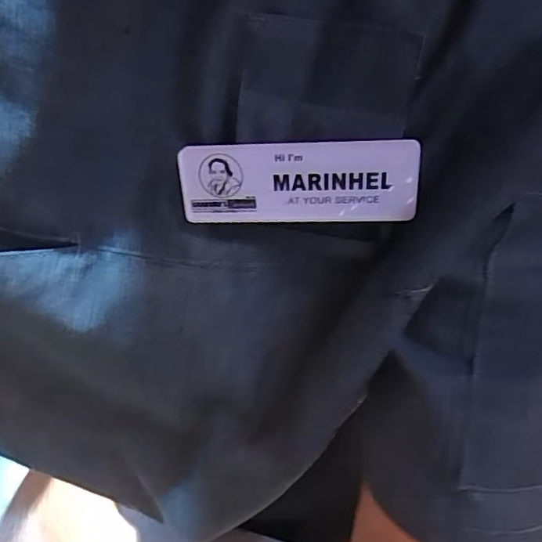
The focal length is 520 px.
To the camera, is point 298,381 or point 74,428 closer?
point 298,381

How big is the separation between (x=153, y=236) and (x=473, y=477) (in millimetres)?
133

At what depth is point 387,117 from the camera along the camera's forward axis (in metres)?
0.16

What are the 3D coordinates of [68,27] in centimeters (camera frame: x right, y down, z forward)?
(-5.9, -7.1, 15.1)

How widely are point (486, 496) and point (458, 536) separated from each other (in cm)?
1.8

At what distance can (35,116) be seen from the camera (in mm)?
164

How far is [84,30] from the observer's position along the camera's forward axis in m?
0.15

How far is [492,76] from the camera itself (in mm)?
142

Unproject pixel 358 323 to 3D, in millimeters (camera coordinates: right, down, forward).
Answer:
(31, 19, 181)

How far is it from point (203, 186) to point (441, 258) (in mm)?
79

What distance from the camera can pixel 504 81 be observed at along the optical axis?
0.469ft

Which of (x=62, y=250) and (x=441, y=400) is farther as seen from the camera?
(x=62, y=250)

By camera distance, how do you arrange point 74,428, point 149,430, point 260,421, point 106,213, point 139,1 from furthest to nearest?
point 74,428 > point 149,430 > point 260,421 > point 106,213 > point 139,1

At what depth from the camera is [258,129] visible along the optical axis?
16.6cm

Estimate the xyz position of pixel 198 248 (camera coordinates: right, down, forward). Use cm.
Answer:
(-2.6, -0.8, 18.2)

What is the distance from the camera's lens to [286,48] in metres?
0.16

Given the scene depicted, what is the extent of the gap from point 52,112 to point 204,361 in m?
0.10

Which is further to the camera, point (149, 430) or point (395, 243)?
point (149, 430)

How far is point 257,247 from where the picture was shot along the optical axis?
0.18m

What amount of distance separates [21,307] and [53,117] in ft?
0.25

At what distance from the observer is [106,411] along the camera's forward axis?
24.9 cm

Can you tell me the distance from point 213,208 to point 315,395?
3.12 inches

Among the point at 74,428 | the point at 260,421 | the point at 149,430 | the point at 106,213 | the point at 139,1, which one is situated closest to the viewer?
the point at 139,1
